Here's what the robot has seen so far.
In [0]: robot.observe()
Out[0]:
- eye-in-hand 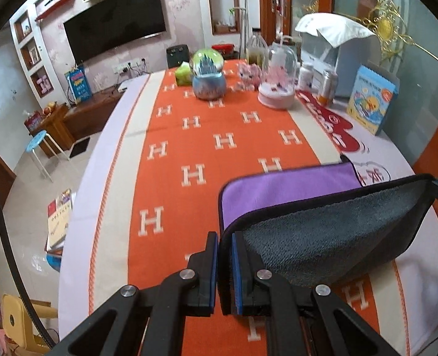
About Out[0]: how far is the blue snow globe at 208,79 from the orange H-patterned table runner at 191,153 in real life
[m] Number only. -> 0.248
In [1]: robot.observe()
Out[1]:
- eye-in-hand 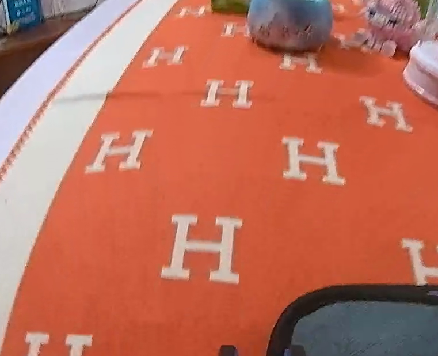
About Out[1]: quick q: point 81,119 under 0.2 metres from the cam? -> No.
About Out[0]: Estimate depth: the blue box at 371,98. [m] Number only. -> 0.368
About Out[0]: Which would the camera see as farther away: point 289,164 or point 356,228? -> point 289,164
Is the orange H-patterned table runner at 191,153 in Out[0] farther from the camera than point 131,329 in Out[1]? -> Yes.
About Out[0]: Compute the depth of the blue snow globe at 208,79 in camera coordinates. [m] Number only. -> 0.488
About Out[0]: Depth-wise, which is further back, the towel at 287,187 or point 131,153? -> point 131,153
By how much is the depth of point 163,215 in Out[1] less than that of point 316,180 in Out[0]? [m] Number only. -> 0.092
